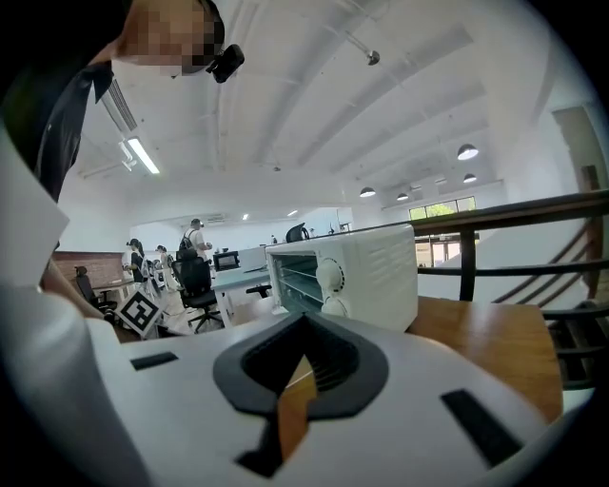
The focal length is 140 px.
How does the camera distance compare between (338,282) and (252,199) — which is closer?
(338,282)

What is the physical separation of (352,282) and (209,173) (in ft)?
15.290

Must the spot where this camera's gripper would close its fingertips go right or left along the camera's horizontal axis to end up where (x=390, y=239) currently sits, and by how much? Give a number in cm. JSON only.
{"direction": "right", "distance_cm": 15.5}

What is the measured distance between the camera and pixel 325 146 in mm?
3581

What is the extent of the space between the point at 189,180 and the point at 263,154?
217.8 cm

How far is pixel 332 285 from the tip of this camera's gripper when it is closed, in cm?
10.7

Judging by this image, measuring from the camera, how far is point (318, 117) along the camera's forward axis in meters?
2.623

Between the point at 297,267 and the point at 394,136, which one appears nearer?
the point at 297,267

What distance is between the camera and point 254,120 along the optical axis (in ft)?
7.713

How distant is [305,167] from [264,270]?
4.224 metres

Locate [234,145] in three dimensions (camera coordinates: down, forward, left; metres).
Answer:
(-2.317, 2.881, 1.699)

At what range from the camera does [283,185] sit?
172.89 inches

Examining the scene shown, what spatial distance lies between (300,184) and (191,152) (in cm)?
327.4

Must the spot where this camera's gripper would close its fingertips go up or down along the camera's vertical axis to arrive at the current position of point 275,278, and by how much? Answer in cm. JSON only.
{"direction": "down", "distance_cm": 8.7}

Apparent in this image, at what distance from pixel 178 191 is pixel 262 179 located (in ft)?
7.994

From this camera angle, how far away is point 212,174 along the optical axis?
3.434m

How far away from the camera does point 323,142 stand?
3360mm

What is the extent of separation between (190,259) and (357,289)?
2.495 metres

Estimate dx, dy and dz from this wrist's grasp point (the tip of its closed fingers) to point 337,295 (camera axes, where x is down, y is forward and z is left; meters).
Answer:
(0.027, 0.095, -0.055)

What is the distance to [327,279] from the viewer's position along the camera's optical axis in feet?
0.664

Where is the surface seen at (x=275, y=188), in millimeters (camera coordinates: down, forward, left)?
(-1634, 4286, 924)

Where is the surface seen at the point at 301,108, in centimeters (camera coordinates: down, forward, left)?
(-270.6, 232.3, 8.0)

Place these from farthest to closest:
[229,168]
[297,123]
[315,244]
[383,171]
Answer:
[383,171], [229,168], [297,123], [315,244]

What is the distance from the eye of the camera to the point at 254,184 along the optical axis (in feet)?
13.103

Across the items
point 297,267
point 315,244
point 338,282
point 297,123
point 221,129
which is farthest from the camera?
point 297,123

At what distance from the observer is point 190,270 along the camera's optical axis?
1.806m

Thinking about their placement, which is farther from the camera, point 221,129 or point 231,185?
point 231,185
